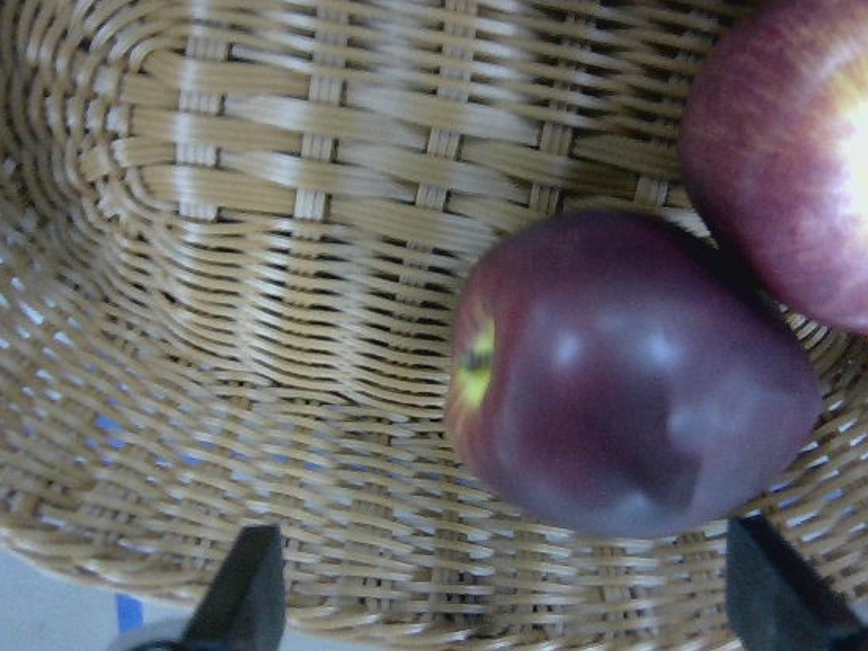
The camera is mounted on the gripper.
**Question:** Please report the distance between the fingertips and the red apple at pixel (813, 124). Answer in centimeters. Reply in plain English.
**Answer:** The red apple at pixel (813, 124) lies roughly 10.8 cm from the fingertips.

